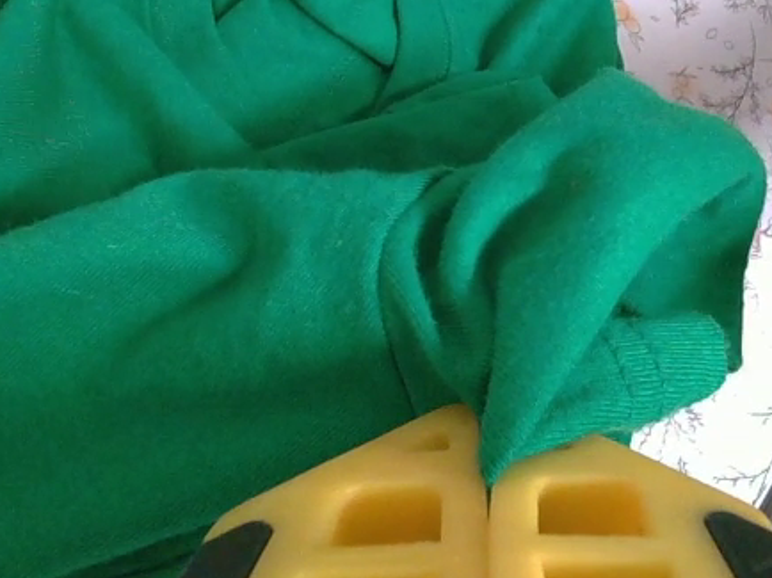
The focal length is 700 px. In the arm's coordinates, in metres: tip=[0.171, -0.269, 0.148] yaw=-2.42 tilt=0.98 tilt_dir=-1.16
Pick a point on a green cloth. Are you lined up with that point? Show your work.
Green cloth: pixel (264, 38)
Going straight down, the gripper lands at: (487, 439)
Error right in the image ≈ -0.031 m
Error up in the image ≈ 0.123 m
Image right, in the arm's axes = (cos(yaw), sin(yaw)) = (cos(-2.42), sin(-2.42)) = (-0.751, -0.661)
Image up, in the arm's axes = (-sin(yaw), cos(yaw)) = (0.661, -0.751)
Move = error right × image right + error up × image up = -0.031 × (-0.751, -0.661) + 0.123 × (0.661, -0.751) = (0.105, -0.072) m
Goal = tip + move = (0.171, -0.269) + (0.105, -0.072) = (0.276, -0.341) m
Distance to move = √(0.105² + (-0.072)²) = 0.127 m
Lined up (within 0.02 m)? 0.127 ≥ 0.02, so no
